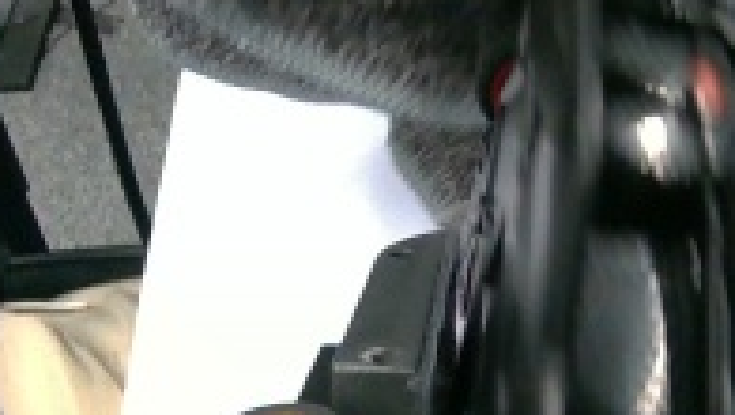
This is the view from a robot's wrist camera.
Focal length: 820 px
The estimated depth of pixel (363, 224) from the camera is 9.3 inches.
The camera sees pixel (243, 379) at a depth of 8.4 inches.
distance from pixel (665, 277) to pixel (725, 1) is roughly 1.2 inches
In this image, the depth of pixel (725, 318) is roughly 2.6 inches.
